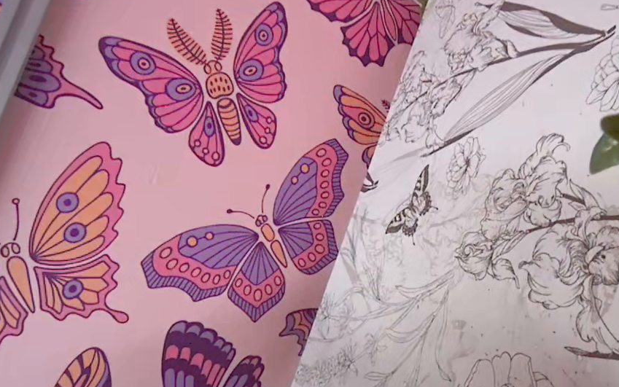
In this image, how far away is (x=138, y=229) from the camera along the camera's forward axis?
66.6 cm

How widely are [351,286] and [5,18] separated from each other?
0.42 m

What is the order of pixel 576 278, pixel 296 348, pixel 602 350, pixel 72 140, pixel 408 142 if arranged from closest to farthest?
pixel 602 350 < pixel 576 278 < pixel 408 142 < pixel 72 140 < pixel 296 348

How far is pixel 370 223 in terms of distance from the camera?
61.5 cm

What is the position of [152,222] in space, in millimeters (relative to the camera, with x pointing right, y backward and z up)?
(-177, -671, -37)

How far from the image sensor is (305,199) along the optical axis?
2.394ft

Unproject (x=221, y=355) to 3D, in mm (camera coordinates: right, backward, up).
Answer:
(-111, -710, -207)

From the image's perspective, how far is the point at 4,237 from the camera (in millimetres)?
628

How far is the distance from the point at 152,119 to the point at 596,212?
1.692 ft

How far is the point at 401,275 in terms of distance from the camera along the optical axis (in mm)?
521

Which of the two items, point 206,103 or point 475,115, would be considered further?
point 206,103

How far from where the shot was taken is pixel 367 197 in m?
0.65

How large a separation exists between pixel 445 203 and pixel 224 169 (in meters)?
0.31

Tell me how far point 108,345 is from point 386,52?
0.51 meters

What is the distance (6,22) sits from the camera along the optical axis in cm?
59.0

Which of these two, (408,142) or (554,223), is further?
(408,142)

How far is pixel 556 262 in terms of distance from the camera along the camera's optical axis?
34.1cm

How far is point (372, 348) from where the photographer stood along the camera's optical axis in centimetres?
52.3

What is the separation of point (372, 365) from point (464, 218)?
17.9 cm

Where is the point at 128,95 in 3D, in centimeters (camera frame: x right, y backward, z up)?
(-19.1, -65.2, 10.0)

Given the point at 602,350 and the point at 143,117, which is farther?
the point at 143,117

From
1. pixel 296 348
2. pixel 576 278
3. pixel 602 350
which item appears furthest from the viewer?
pixel 296 348

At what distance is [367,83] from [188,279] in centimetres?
35.1
